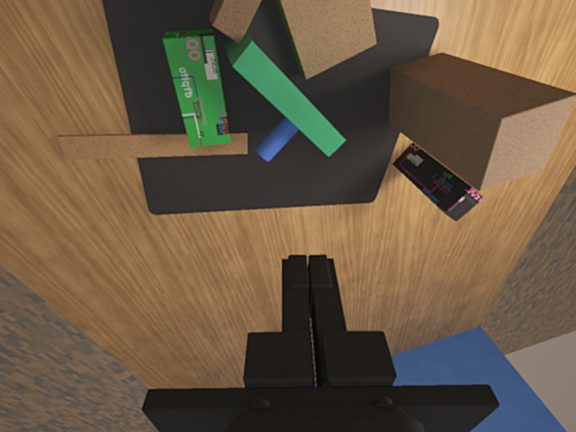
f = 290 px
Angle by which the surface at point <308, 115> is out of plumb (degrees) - 90°
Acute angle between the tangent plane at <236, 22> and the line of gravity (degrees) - 90°
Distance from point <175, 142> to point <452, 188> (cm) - 34.9 cm
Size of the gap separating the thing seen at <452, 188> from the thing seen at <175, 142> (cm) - 23.3 cm
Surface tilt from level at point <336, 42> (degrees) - 0°
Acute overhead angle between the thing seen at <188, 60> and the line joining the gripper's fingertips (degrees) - 89°
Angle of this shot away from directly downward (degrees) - 42°
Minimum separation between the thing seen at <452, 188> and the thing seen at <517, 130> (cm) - 4.5 cm
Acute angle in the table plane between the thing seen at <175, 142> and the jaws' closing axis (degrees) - 5°
